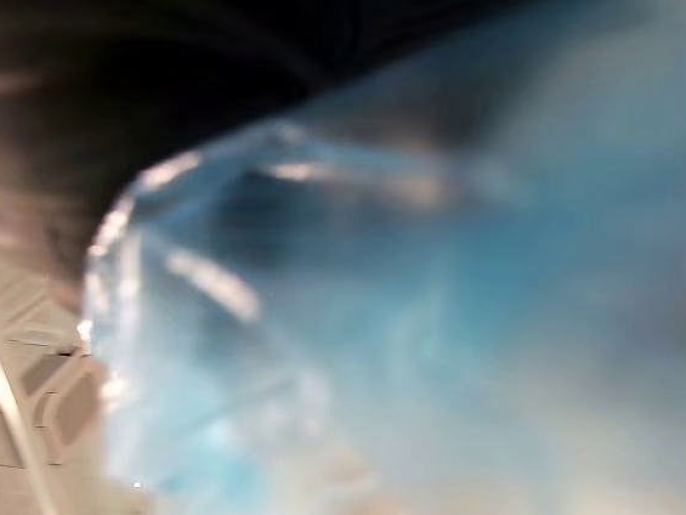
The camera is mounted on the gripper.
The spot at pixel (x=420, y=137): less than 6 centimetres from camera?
no

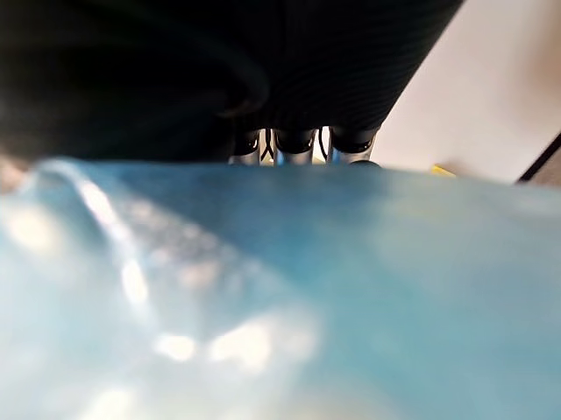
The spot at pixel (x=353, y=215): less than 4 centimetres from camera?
no

